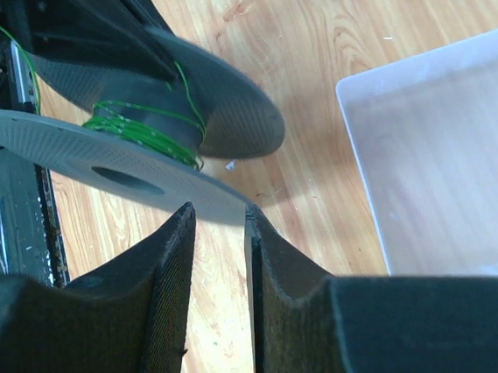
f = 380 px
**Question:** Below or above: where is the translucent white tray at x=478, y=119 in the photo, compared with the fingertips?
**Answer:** In the photo, the translucent white tray at x=478, y=119 is above the fingertips.

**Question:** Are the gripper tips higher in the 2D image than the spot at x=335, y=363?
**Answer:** Yes.

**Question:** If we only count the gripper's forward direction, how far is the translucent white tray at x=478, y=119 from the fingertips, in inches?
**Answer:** 6.0 inches from the fingertips.

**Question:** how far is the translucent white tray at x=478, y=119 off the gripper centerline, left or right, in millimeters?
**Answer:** Roughly 209 millimeters right for the translucent white tray at x=478, y=119.

